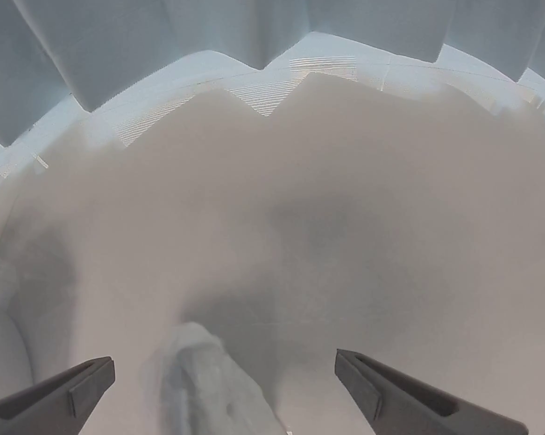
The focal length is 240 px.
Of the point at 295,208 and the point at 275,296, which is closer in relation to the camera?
the point at 275,296

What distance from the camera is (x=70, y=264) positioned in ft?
0.613

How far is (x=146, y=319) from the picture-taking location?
6.22 inches

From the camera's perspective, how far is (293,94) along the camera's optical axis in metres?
0.291

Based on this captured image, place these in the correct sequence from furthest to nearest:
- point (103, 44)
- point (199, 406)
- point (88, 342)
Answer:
point (103, 44), point (88, 342), point (199, 406)

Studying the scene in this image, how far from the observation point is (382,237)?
0.607 ft

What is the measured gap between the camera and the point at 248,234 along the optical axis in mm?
193

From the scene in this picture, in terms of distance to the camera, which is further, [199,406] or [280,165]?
[280,165]

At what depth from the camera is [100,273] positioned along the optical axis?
18.0 centimetres

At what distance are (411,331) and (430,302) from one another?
2.7 cm

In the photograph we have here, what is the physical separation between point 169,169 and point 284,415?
0.795ft

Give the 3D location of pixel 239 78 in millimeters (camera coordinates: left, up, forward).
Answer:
(41, 202, 324)

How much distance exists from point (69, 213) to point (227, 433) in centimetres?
28.2

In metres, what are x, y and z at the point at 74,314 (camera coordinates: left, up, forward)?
(0.176, -0.086, 0.159)

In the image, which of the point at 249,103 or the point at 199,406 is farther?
the point at 249,103

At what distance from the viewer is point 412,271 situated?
0.556 ft

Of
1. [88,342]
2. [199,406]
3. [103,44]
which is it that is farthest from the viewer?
[103,44]

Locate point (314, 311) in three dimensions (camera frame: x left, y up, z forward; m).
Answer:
(-0.030, -0.063, 0.159)

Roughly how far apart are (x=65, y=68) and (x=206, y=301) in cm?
30.3

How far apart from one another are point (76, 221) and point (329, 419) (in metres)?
0.303

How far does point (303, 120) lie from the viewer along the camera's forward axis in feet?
0.861

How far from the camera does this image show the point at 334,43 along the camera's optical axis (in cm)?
31.3

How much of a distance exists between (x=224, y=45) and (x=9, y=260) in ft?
1.311
